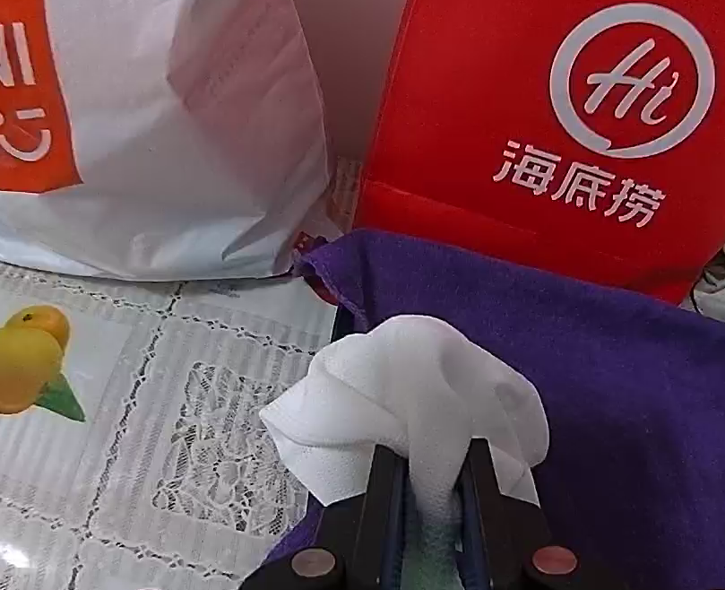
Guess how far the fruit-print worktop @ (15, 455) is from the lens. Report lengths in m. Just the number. 0.205
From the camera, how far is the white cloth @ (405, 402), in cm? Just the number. 11.4
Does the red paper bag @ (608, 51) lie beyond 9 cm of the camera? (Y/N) Y
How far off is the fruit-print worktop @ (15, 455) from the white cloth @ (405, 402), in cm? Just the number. 19.6
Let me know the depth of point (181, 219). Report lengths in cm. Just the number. 24.1
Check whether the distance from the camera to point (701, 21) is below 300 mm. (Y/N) Y
